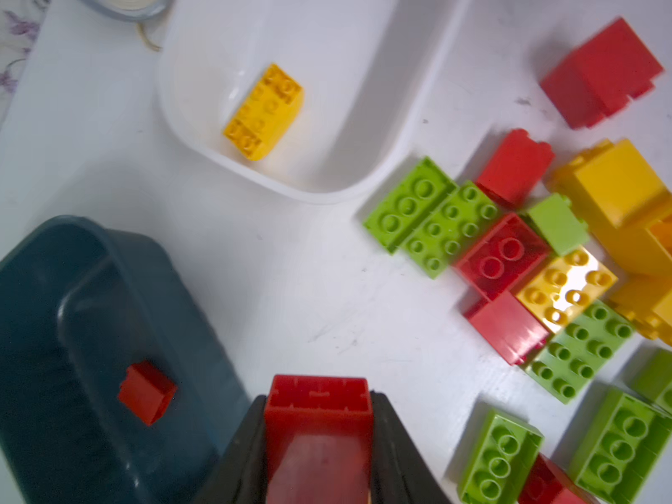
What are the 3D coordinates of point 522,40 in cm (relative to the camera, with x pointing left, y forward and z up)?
(-12.9, 20.2, 13.7)

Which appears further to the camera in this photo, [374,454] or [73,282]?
[73,282]

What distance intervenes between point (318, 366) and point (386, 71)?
0.220m

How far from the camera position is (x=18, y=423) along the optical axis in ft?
0.686

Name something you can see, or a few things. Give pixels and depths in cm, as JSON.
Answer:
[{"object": "held red brick", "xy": [318, 436], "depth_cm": 8.1}]

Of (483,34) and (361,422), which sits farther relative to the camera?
(483,34)

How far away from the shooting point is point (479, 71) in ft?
0.679

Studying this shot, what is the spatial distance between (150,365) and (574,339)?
1.078ft

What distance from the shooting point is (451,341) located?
0.213m

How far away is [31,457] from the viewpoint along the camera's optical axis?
0.206m

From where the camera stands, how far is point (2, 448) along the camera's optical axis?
7.78 inches

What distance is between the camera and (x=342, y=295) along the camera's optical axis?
22.4 cm

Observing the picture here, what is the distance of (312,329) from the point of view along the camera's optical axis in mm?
229

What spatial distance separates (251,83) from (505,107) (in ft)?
0.634

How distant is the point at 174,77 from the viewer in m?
0.178

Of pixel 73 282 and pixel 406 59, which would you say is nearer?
pixel 406 59

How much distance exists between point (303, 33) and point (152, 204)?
189mm

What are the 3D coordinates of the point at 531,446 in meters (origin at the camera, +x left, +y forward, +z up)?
(-0.129, 0.197, -0.121)
